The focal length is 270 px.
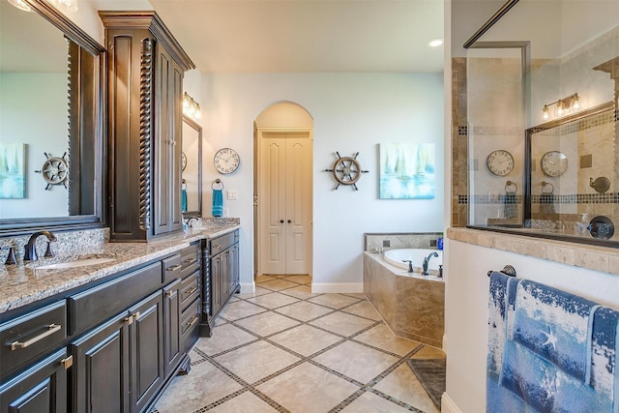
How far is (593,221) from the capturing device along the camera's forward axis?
1514 millimetres

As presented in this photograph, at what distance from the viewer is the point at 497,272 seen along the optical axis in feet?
3.55

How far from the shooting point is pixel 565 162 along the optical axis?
1.99 metres

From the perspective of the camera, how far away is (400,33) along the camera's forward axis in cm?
278

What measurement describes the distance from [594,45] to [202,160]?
384cm

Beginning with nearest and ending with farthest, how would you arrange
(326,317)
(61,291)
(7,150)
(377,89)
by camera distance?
1. (61,291)
2. (7,150)
3. (326,317)
4. (377,89)

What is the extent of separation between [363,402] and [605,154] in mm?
2226

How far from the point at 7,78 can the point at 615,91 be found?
11.3ft

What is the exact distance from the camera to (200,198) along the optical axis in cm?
355

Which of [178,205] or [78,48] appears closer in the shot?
[78,48]

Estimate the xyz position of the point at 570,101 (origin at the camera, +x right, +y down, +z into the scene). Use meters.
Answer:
(1.95, -0.79, 2.04)

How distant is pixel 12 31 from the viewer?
1.31 metres

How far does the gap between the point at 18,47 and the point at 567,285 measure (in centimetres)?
248

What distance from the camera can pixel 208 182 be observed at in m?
3.62

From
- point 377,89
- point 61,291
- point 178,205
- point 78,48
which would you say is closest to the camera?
point 61,291

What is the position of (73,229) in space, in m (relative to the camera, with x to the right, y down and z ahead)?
(-1.40, 0.14, 1.61)

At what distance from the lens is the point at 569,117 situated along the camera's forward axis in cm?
203

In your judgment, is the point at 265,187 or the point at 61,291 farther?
the point at 265,187

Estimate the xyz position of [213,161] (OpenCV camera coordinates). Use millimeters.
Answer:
(-1278, -604, 3617)

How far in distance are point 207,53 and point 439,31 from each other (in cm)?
252

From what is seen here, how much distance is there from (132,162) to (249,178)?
5.94 ft

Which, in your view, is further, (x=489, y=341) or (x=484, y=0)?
(x=484, y=0)

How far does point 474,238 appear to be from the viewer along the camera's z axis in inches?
51.1
